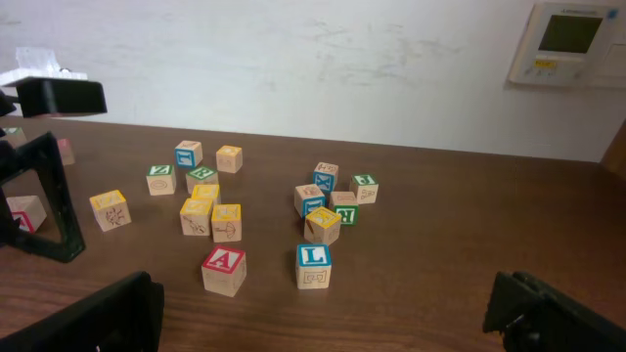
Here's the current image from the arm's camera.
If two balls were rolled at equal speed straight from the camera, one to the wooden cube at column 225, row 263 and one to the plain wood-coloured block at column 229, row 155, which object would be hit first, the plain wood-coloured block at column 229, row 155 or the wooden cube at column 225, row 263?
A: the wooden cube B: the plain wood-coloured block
A

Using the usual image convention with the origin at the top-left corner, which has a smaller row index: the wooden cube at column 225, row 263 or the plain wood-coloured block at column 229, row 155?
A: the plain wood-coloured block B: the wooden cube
A

